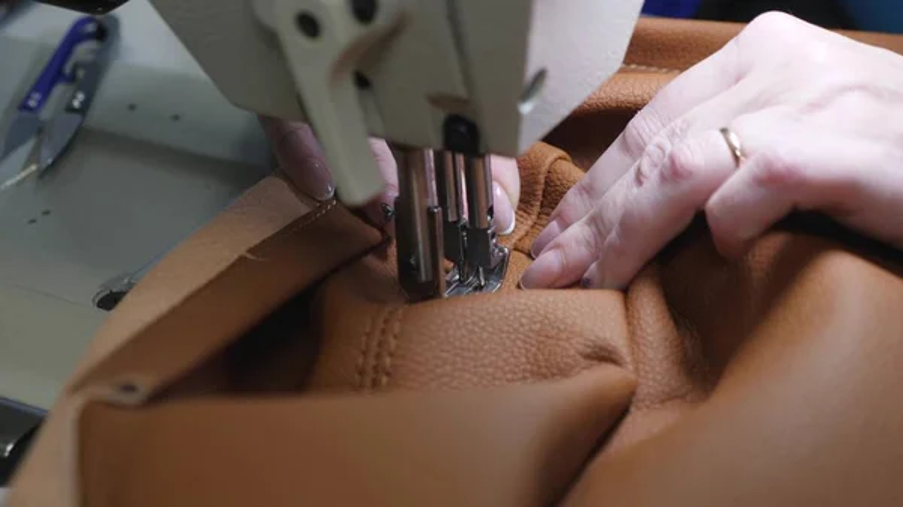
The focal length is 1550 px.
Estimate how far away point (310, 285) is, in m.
0.45
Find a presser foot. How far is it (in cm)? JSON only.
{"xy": [477, 277], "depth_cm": 47.7}
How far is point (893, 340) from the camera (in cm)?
40.1
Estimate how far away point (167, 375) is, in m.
0.41
